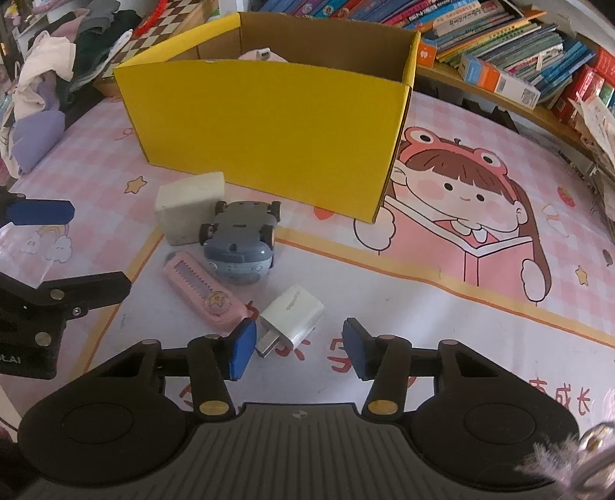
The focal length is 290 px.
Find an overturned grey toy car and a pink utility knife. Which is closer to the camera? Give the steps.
Overturned grey toy car: at (240, 242), depth ≈ 15.4 cm
Pink utility knife: at (206, 294), depth ≈ 17.5 cm
Depths: 15.4 < 17.5
Closer: overturned grey toy car
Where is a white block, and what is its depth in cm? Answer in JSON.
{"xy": [190, 208], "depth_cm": 18.6}
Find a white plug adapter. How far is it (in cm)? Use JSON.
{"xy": [292, 315], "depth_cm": 15.5}
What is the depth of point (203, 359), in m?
0.081
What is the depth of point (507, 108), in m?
0.329
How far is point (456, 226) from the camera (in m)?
0.222
